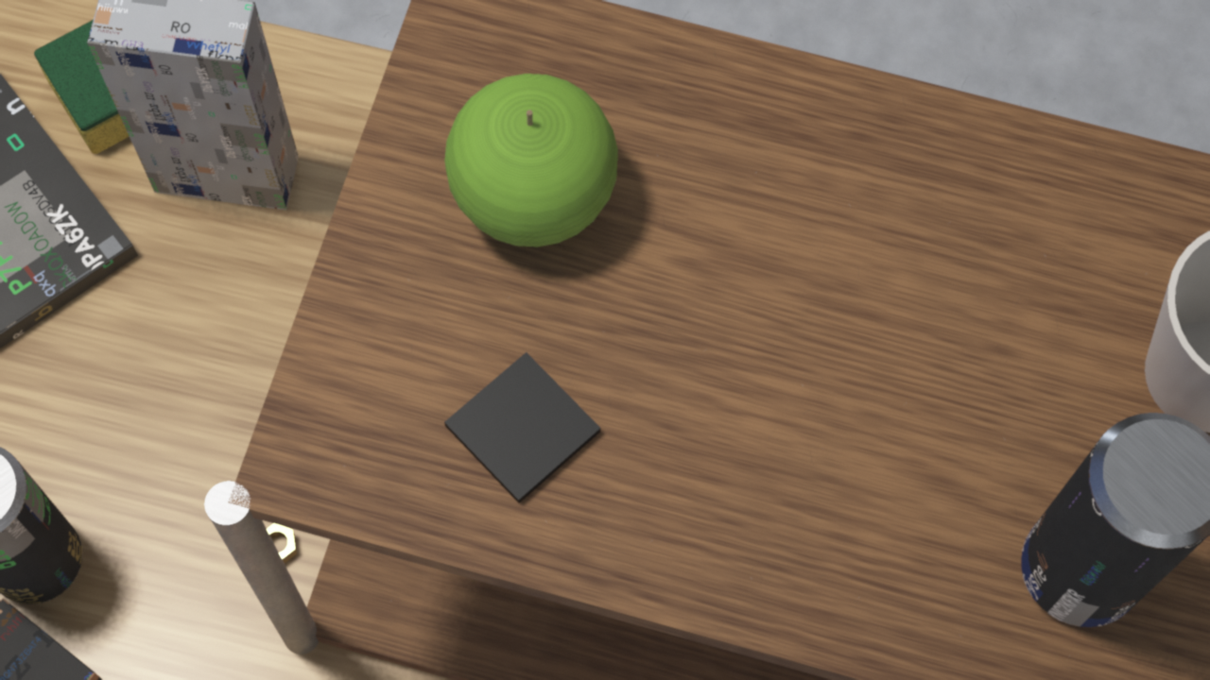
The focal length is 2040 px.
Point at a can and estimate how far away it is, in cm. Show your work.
Location: (1121, 520)
Endpoints: (1069, 479), (1179, 562)
Size in the image = sqrt((1179 - 1069)^2 + (562 - 479)^2) = 138 px
True size ≈ 5.1 cm
Distance from the camera = focal length * true size / size in the image = 2040 * 5.1 / 138 = 75.4 cm
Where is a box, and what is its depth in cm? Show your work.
Location: (198, 97)
Endpoints: (124, 124), (277, 81)
Size in the image = sqrt((277 - 124)^2 + (124 - 81)^2) = 159 px
True size ≈ 9.0 cm
Distance from the camera = focal length * true size / size in the image = 2040 * 9.0 / 159 = 115.5 cm
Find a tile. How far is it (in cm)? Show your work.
Location: (522, 427)
Endpoints: (481, 464), (563, 389)
Size in the image = sqrt((563 - 481)^2 + (464 - 389)^2) = 111 px
True size ≈ 4.9 cm
Distance from the camera = focal length * true size / size in the image = 2040 * 4.9 / 111 = 90.1 cm
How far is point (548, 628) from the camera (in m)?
1.117
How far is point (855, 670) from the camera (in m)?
0.864
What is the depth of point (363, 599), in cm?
112.1
